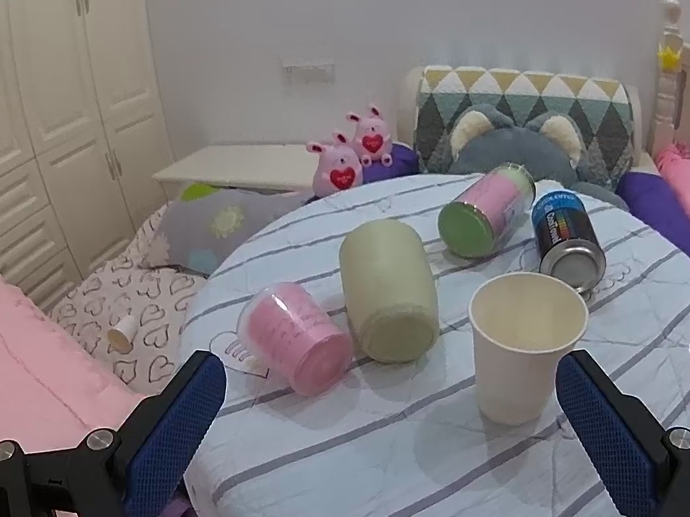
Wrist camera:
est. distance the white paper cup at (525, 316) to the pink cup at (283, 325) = 16.6 cm
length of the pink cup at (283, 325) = 8.6 cm
